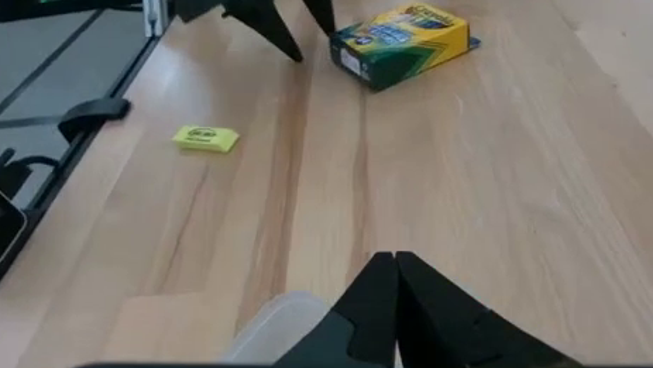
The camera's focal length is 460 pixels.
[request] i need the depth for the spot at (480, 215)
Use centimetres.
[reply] 26.3 cm
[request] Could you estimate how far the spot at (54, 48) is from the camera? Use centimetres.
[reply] 253.7 cm
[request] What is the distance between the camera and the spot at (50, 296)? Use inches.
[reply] 10.8 in
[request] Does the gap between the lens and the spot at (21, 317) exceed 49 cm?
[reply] no
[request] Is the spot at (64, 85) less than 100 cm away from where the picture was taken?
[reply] no
